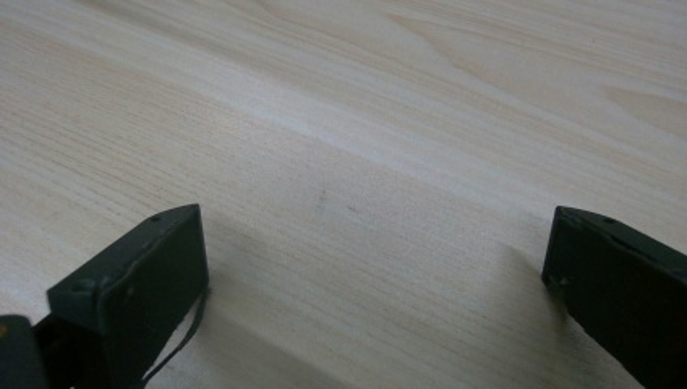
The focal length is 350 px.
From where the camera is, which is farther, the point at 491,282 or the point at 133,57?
the point at 133,57

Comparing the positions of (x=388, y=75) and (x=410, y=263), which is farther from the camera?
(x=388, y=75)

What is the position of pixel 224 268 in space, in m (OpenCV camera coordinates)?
(-0.035, 0.022, 0.103)

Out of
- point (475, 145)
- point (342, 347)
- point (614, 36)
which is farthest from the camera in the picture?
point (614, 36)

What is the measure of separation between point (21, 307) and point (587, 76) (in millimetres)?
203

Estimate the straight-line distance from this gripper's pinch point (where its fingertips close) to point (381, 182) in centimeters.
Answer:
1.1

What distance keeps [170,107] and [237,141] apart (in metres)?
0.03

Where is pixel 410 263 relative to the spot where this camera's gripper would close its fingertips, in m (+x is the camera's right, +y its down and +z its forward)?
(0.011, 0.014, -0.009)

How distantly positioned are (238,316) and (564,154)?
4.60 inches

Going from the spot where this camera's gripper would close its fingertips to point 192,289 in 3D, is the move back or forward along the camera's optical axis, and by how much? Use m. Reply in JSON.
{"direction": "back", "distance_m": 0.034}

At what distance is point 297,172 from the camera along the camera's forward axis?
0.12m

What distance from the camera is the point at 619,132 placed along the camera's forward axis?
4.87 inches

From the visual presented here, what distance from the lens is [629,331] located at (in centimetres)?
6.4

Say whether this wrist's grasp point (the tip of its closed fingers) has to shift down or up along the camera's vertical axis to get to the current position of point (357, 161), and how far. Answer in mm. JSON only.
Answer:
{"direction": "up", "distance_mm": 18}

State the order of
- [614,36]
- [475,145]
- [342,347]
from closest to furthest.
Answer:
[342,347]
[475,145]
[614,36]

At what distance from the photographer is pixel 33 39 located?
0.470 feet

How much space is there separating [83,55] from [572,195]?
18.8 cm

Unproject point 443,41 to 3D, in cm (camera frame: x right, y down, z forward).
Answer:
(4.1, -6.2, 14.3)

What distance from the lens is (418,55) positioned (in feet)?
0.46

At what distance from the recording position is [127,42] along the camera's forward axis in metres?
0.14

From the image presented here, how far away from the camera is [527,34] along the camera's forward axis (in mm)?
146

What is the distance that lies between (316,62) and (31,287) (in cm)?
11.7

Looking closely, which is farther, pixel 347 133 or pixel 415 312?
pixel 347 133

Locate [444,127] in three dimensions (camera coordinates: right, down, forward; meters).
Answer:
(0.036, -0.024, 0.125)

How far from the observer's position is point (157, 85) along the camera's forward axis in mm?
133

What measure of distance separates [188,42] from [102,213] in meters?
0.08

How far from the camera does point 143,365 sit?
63 mm
